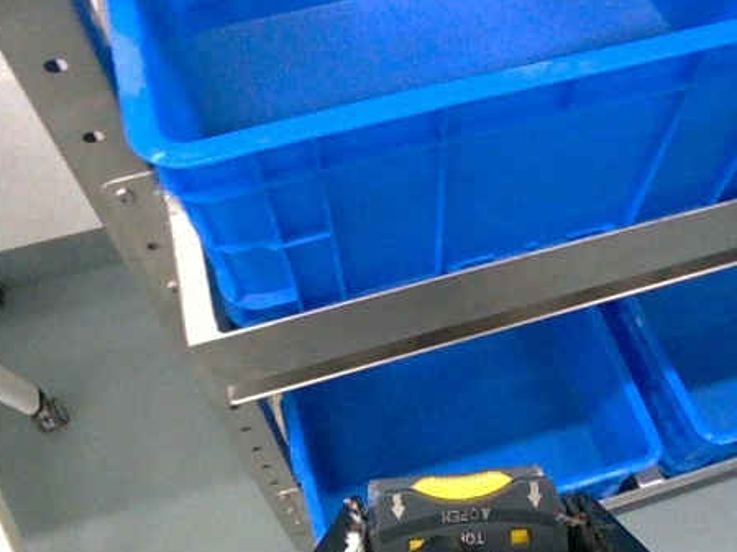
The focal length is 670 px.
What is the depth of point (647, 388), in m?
0.874
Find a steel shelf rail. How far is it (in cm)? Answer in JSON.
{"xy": [32, 4], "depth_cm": 36.1}
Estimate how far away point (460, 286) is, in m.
0.445
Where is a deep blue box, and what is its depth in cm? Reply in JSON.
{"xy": [576, 386], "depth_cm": 95.0}
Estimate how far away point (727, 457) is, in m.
0.920
